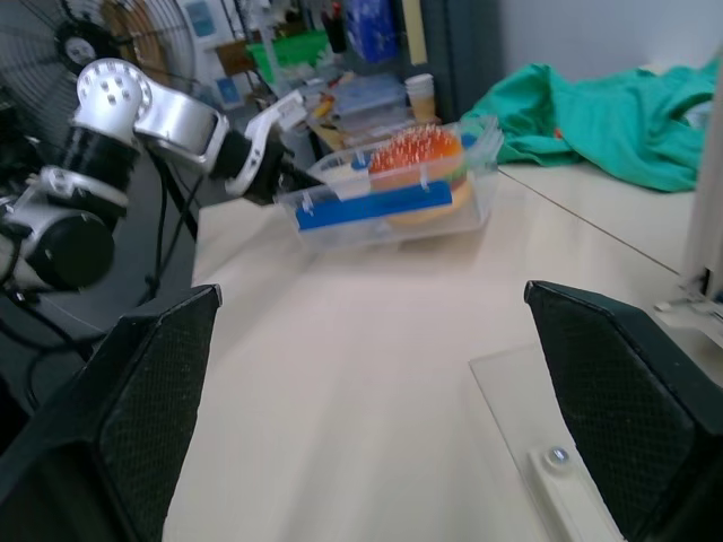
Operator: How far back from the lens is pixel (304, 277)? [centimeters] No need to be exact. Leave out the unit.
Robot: 45
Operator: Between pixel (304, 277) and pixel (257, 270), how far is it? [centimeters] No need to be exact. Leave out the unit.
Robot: 7
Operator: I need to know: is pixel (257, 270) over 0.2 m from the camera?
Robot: yes
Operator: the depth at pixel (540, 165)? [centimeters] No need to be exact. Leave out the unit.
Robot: 52
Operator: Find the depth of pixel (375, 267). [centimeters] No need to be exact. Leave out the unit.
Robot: 43
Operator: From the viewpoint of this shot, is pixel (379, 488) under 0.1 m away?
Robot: no
